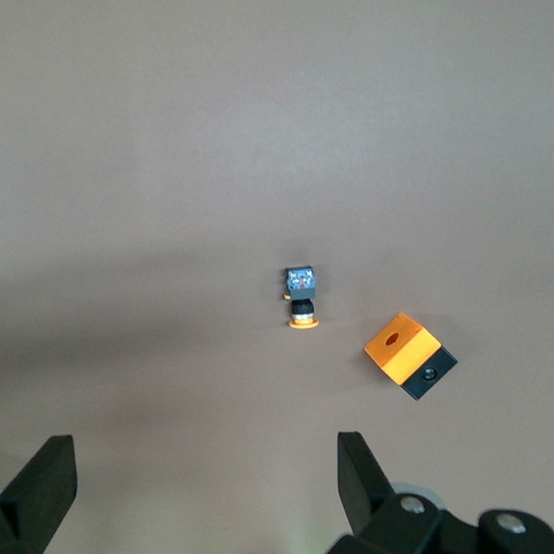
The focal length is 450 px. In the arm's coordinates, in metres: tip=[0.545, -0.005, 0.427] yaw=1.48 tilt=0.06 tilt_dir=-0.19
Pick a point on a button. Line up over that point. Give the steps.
Button: at (301, 298)
Where the gripper would land: (226, 267)
Gap right in the image ≈ 0.095 m
Gap up in the image ≈ -0.037 m
Image right, in the arm's axes = (cos(yaw), sin(yaw)) = (cos(1.48), sin(1.48)) = (0.091, 0.996)
Image up, in the arm's axes = (-sin(yaw), cos(yaw)) = (-0.996, 0.091)
Move = gap right · image right + gap up · image up = 0.095 · (0.091, 0.996) + (-0.037) · (-0.996, 0.091) = (0.045, 0.091) m
Target = tip + move = (0.545, -0.005) + (0.045, 0.091) = (0.590, 0.086) m
Length of the move = √(0.045² + 0.091²) = 0.102 m
Lined up before the move (within 0.02 m)? 0.102 ≥ 0.02, so no
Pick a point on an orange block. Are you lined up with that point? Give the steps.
Orange block: at (405, 352)
Where the gripper would land: (226, 267)
Gap right in the image ≈ 0.214 m
Gap up in the image ≈ -0.096 m
Image right, in the arm's axes = (cos(yaw), sin(yaw)) = (cos(1.48), sin(1.48)) = (0.091, 0.996)
Image up, in the arm's axes = (-sin(yaw), cos(yaw)) = (-0.996, 0.091)
Move = gap right · image right + gap up · image up = 0.214 · (0.091, 0.996) + (-0.096) · (-0.996, 0.091) = (0.115, 0.204) m
Target = tip + move = (0.545, -0.005) + (0.115, 0.204) = (0.660, 0.199) m
Length of the move = √(0.115² + 0.204²) = 0.234 m
Lined up (within 0.02 m)? 0.234 ≥ 0.02, so no
